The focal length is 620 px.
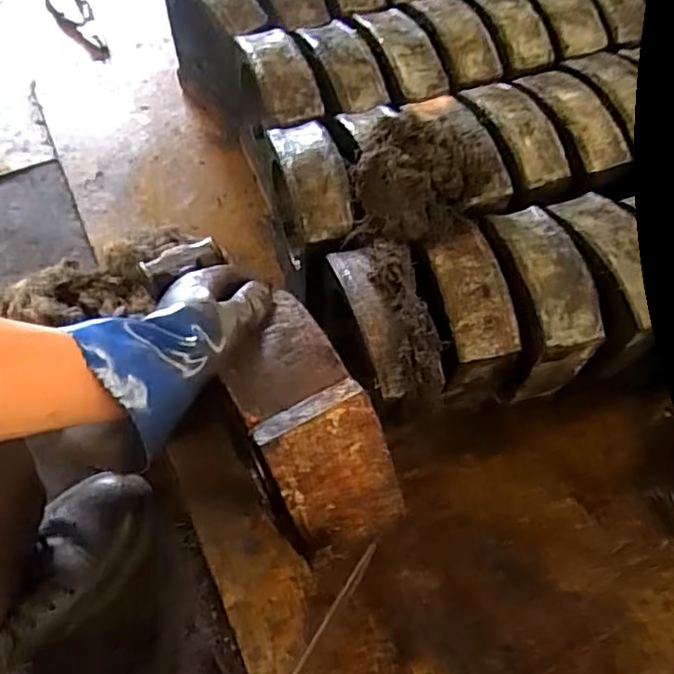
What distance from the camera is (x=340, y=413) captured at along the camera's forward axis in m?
0.451

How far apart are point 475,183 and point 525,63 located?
21.7 centimetres

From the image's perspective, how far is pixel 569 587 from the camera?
0.607m

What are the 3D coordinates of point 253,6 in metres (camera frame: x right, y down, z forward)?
(-0.098, -0.391, 0.739)

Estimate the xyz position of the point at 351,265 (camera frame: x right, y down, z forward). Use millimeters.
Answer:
(13, -66, 573)

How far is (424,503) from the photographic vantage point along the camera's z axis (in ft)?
2.115

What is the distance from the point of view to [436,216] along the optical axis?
566 millimetres

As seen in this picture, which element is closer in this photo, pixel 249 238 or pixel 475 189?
pixel 475 189

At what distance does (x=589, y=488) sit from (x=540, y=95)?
419mm

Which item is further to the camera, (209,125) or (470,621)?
(209,125)

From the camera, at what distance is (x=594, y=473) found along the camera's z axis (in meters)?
0.657

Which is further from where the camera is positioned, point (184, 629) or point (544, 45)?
point (544, 45)

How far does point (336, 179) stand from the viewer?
60.1 cm

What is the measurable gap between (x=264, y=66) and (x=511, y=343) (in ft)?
1.303

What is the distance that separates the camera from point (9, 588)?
0.487 metres

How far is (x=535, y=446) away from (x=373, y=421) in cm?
28.6

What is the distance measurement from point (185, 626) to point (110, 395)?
0.987ft

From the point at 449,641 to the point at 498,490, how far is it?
156 mm

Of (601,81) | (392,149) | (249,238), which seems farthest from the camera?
(249,238)

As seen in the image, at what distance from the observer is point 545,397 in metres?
0.685

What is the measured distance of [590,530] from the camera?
63.2 centimetres

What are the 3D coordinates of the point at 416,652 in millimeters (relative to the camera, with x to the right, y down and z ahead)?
(74, 292, 580)

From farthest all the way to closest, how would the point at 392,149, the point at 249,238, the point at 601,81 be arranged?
the point at 249,238, the point at 601,81, the point at 392,149
